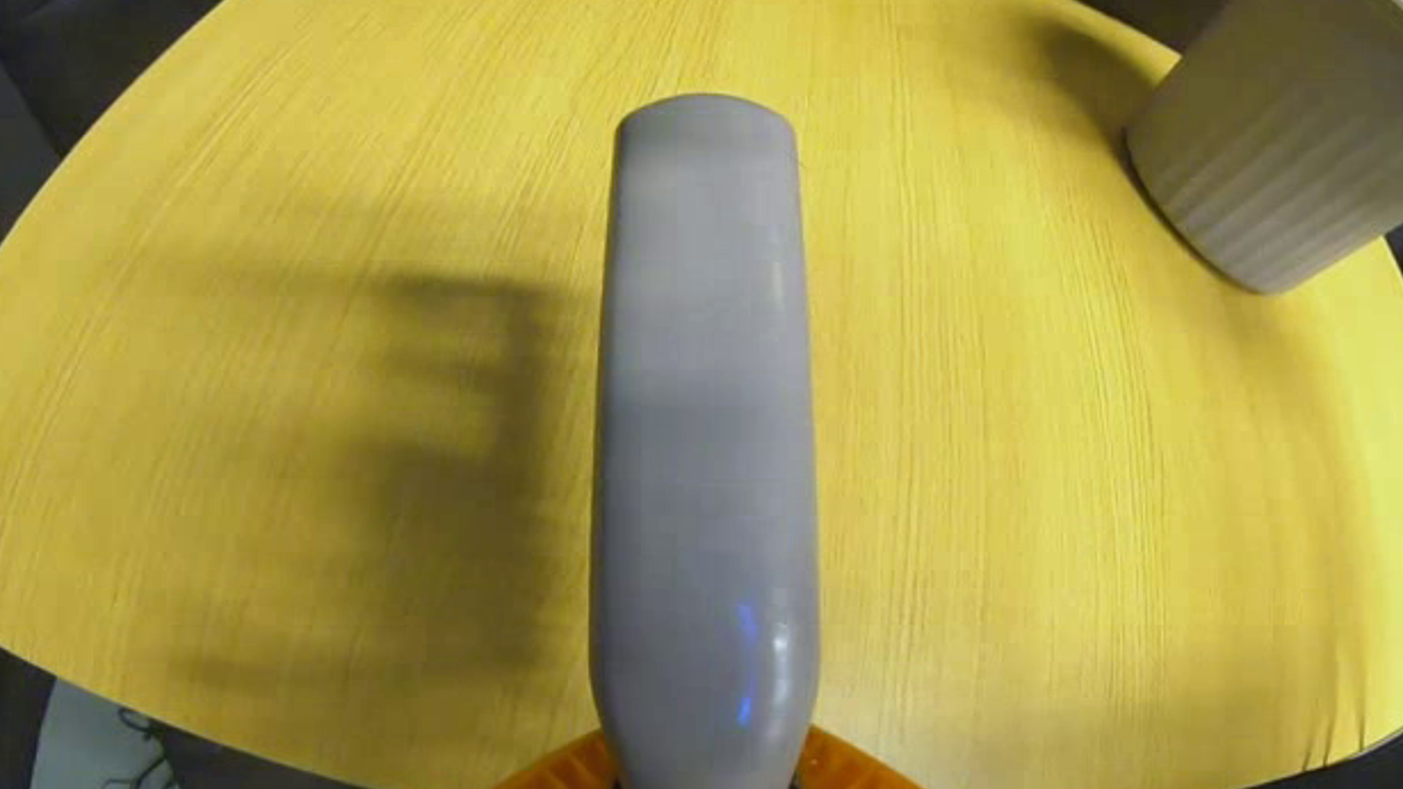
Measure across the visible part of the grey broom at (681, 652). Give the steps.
Actual span ≈ 3.4 cm
Edge pixels: (591, 652), (820, 652)
Span in the image = 820 − 591 = 229 px
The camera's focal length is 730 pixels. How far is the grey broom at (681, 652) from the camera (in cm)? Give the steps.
Depth = focal length × actual span / span in the image = 730 × 3.4 / 229 = 10.8 cm
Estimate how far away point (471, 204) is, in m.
0.299
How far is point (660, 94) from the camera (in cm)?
35.3
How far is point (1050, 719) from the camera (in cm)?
25.7
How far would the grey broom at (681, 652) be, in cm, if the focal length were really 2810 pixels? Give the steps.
Depth = focal length × actual span / span in the image = 2810 × 3.4 / 229 = 41.7 cm
